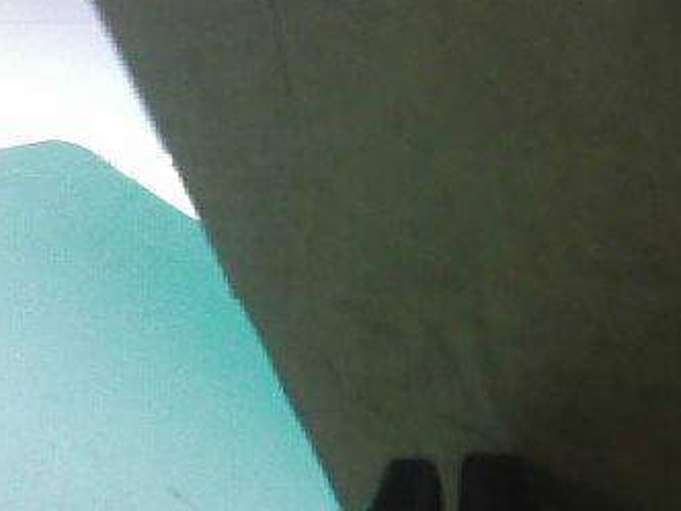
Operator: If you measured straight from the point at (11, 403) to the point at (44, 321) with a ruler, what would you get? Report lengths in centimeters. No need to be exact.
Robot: 10 cm
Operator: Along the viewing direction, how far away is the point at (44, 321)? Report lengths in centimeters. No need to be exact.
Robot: 73 cm
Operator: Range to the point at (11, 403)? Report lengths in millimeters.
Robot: 637 mm
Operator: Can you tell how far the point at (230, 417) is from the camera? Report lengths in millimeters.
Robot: 709 mm
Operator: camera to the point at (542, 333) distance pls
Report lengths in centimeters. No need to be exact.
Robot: 10 cm
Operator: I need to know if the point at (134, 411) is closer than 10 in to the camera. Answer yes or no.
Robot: No
